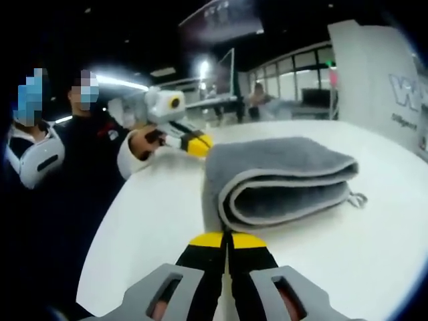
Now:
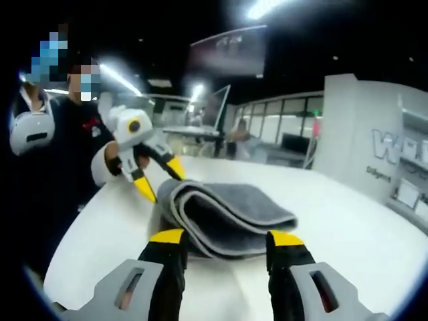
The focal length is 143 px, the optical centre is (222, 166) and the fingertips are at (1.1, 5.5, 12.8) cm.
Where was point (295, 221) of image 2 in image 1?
[356, 166]
